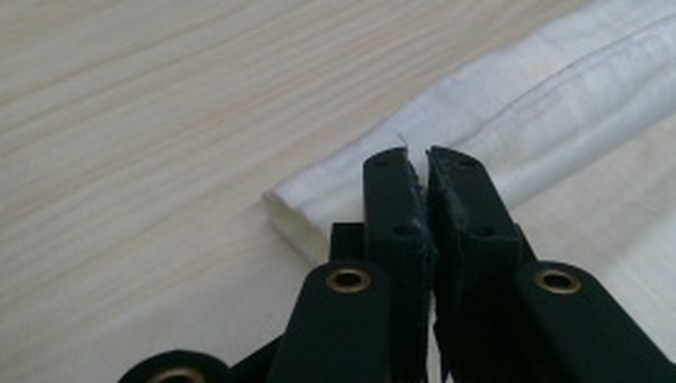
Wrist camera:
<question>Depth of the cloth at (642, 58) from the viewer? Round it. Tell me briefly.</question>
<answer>The depth of the cloth at (642, 58) is 6 inches.</answer>
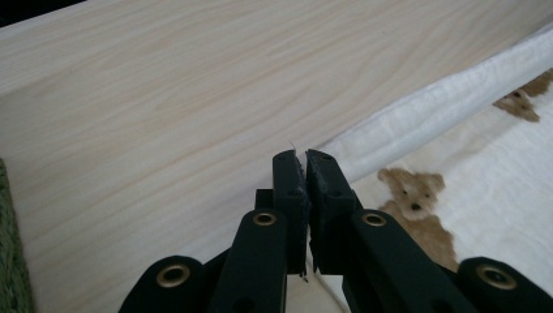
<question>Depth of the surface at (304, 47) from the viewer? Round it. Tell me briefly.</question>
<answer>The depth of the surface at (304, 47) is 9 inches.</answer>
